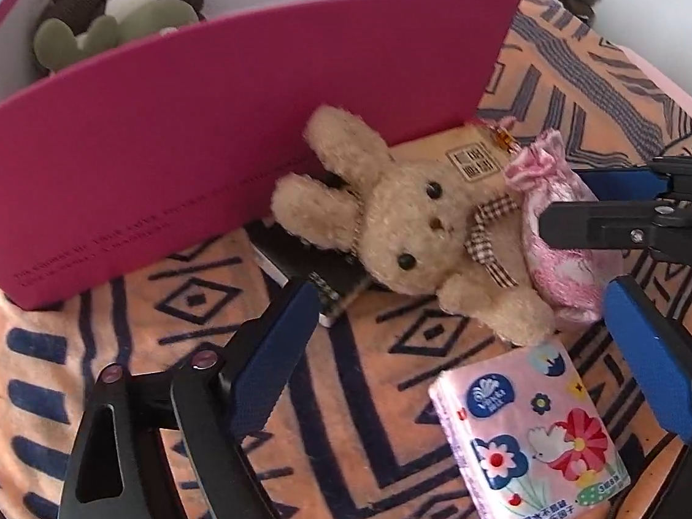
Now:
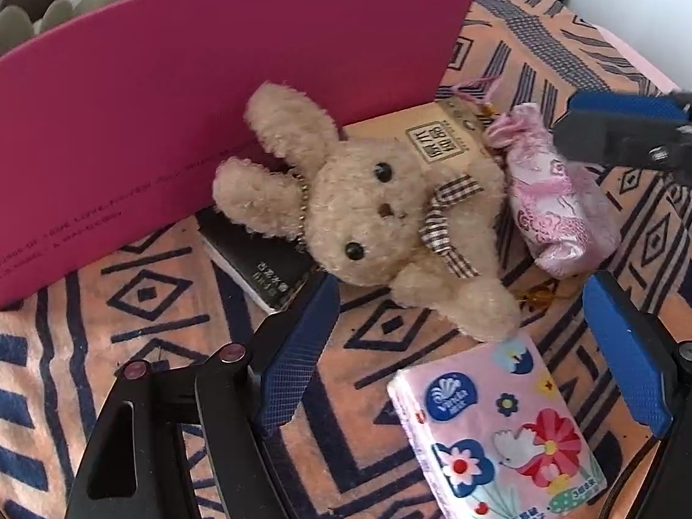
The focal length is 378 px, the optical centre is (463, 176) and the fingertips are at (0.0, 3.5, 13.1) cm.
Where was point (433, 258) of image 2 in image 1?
[476, 269]
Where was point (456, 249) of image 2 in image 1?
[497, 261]
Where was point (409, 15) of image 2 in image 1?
[451, 45]
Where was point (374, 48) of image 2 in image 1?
[419, 76]
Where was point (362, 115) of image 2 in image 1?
[406, 136]
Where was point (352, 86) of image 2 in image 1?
[396, 109]
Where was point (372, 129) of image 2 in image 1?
[417, 150]
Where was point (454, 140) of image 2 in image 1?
[491, 160]
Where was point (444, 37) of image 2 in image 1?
[482, 64]
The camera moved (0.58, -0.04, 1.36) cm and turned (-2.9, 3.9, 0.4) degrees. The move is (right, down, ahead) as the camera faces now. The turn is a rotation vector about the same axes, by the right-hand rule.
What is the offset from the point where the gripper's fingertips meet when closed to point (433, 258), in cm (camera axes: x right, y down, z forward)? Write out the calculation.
In image 1: (476, 269)
Lens distortion: small
With the camera's turn undone = (476, 269) rotated by (2.9, -3.9, -0.4) degrees = (451, 249)
Parallax in x = 451 - 433 = 18 px
Pixels from centre = 451 - 463 = -12 px
Depth = (focal length * move right - pixels from centre * move ahead) / parallax = (378 * 0.58 - (-12) * 1.36) / 18 = (219.24 - (-16.32)) / 18 = 235.56 / 18 = 13.1 cm
Right of the camera = (x - centre x) * depth / focal length = (433 - 463) * 13.1 / 378 = -1.0 cm
Down from the camera = (y - centre y) * depth / focal length = (258 - 176) * 13.1 / 378 = 2.8 cm
From the fingertips = (right, down, depth) - fingertips = (-1.0, 2.8, 13.1) - (0.0, 3.5, 13.1) = (-1.0, -0.7, 0.0) cm
Is that point where the fingertips would close? yes
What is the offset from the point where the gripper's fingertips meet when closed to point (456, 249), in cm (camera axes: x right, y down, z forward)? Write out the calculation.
In image 1: (497, 261)
Lens distortion: small
With the camera's turn undone = (497, 261) rotated by (2.9, -3.9, -0.4) degrees = (471, 241)
Parallax in x = 471 - 456 = 15 px
Pixels from centre = 471 - 463 = 8 px
Depth = (focal length * move right - pixels from centre * move ahead) / parallax = (378 * 0.58 - 8 * 1.36) / 15 = (219.24 - 10.88) / 15 = 208.36 / 15 = 13.9 cm
Right of the camera = (x - centre x) * depth / focal length = (456 - 463) * 13.9 / 378 = -0.3 cm
Down from the camera = (y - centre y) * depth / focal length = (249 - 176) * 13.9 / 378 = 2.7 cm
From the fingertips = (right, down, depth) - fingertips = (-0.3, 2.7, 13.9) - (0.0, 3.5, 13.1) = (-0.3, -0.8, 0.8) cm
Is that point where the fingertips would close? maybe
